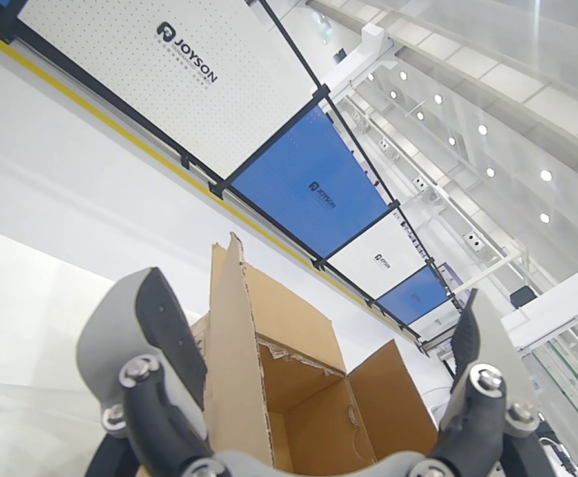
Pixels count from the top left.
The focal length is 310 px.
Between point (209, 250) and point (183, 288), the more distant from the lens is point (209, 250).
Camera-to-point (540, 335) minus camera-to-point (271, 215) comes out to 235 cm.
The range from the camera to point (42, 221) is 118 cm.
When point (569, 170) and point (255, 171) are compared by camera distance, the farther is point (569, 170).
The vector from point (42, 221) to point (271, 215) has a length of 186 cm.
